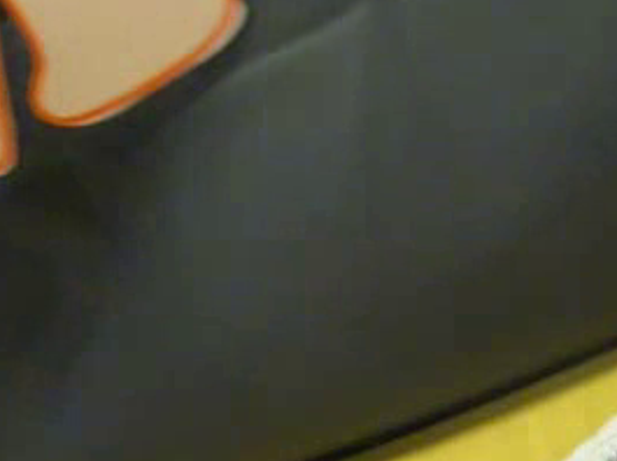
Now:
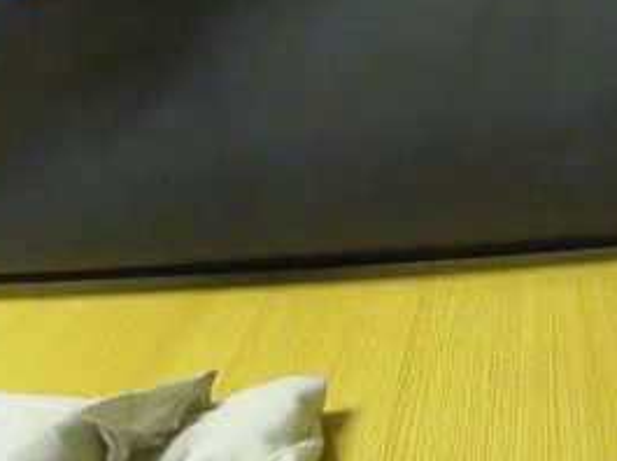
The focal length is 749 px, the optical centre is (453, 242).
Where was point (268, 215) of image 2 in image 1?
[245, 430]
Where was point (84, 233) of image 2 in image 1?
out of view
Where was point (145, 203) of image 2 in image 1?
[116, 452]
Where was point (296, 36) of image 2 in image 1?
[187, 237]
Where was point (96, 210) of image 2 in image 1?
out of view
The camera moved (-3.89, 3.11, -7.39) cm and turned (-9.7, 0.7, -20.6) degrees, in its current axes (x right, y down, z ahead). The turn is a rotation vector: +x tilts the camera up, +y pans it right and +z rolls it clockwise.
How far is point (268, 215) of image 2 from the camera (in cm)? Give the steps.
Same point in image 1: (245, 430)
Lens distortion: too large to triangulate
Depth ≈ 63.5 cm
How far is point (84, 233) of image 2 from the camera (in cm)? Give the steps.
Same point in image 1: out of view, so can't triangulate
Depth ≈ 65.5 cm
